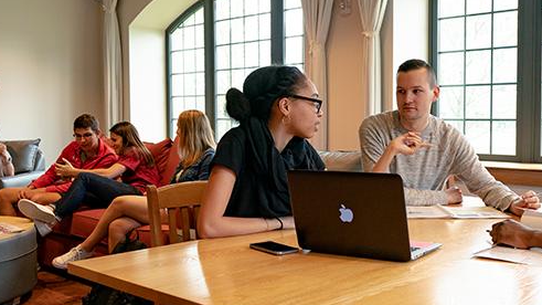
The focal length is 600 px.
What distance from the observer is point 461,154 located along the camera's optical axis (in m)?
2.51

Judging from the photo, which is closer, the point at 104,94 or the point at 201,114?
the point at 201,114

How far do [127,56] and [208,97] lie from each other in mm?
1128

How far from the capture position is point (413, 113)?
98.8 inches

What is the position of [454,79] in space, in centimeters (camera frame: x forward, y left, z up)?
(456, -144, 57)

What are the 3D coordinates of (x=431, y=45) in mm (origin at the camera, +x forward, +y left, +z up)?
(4669, -1282, 854)

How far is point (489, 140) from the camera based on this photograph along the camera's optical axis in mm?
4329

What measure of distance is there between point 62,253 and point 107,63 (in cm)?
329

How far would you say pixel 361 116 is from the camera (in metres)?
4.62

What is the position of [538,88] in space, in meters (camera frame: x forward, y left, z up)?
(3.99, -1.86, 0.44)

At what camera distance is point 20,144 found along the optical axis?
18.8ft

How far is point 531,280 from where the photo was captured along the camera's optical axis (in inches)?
47.8

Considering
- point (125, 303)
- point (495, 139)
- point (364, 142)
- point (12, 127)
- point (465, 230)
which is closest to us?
point (465, 230)

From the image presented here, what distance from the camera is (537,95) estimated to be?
400 centimetres

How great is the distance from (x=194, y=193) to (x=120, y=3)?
5532mm

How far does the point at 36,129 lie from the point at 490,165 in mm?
5139

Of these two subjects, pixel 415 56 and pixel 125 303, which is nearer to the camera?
pixel 125 303

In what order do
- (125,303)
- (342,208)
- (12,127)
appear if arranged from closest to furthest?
(342,208)
(125,303)
(12,127)

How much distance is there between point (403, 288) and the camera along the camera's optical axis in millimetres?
1191

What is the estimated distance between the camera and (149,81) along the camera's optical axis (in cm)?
725

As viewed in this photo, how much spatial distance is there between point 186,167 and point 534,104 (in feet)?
7.92

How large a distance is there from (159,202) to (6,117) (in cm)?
545

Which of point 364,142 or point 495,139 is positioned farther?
point 495,139
